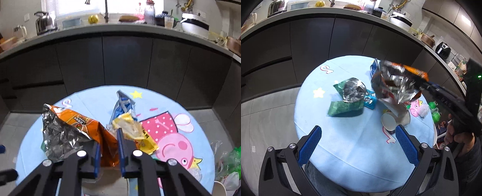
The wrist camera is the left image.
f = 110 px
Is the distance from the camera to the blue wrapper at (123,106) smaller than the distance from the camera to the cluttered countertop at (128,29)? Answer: Yes
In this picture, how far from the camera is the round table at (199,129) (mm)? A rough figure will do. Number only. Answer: 293
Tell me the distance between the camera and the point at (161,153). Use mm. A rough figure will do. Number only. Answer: 242
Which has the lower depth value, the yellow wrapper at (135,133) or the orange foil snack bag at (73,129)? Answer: orange foil snack bag
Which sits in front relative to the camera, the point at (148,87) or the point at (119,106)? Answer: point at (119,106)
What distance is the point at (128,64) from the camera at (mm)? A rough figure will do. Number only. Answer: 802
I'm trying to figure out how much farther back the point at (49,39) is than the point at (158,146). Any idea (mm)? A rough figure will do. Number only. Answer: 362
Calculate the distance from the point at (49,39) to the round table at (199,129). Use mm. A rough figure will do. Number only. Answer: 965
